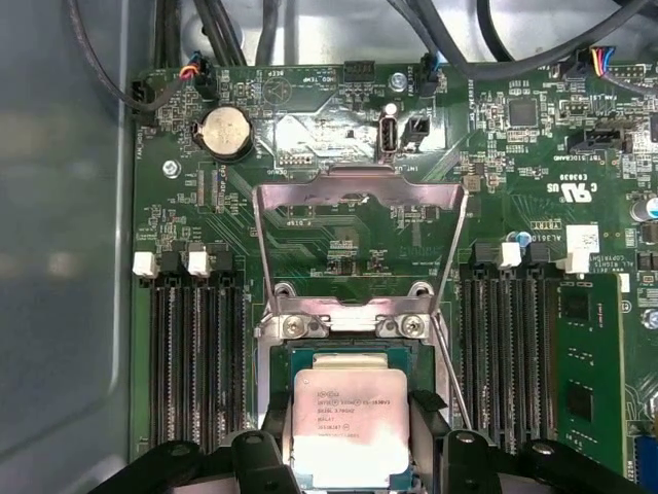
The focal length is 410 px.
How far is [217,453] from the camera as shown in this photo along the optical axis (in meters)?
0.109

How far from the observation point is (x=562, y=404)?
0.495ft

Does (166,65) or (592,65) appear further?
(166,65)

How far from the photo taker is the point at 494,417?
159mm

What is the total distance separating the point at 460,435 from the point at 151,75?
0.179 meters

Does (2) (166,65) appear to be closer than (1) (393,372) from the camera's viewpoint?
No

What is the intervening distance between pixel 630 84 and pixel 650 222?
0.058 metres

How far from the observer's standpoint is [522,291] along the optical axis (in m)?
0.160

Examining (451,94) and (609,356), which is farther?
(451,94)

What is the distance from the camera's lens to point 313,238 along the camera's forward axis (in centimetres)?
16.7

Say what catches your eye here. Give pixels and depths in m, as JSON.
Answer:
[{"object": "green motherboard", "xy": [207, 206], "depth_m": 0.169}, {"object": "thin silver metal cpu cover", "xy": [360, 189], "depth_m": 0.166}]

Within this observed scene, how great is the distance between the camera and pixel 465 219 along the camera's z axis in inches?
6.54

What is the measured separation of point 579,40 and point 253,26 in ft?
0.458

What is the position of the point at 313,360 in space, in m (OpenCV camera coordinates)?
(-0.005, 0.042, 0.157)

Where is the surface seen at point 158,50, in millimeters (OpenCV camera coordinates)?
(-77, -93, 187)

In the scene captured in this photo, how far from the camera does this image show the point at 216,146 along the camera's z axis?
164 mm

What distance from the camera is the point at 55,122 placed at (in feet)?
0.414

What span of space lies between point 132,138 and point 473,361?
16.7 centimetres
